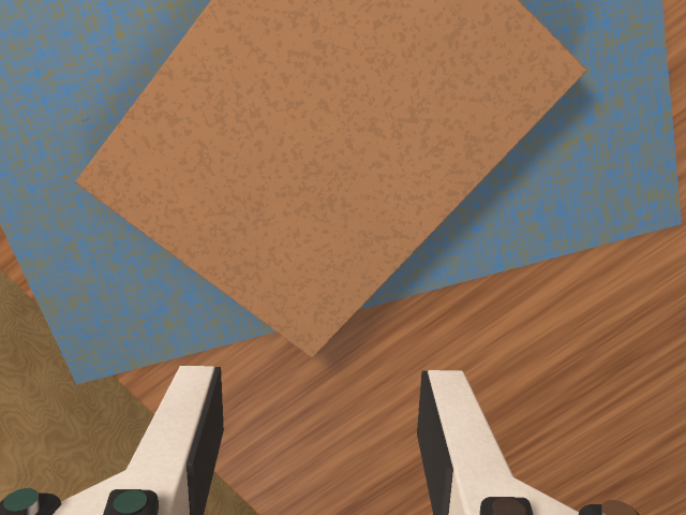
Along the camera's viewing axis, the box at (324,142) is 37 centimeters out.
As the crow flies, pixel (640,406) to the box at (324,142) is 30 centimeters.
Along the camera's viewing axis, pixel (640,406) is 48 centimeters out.
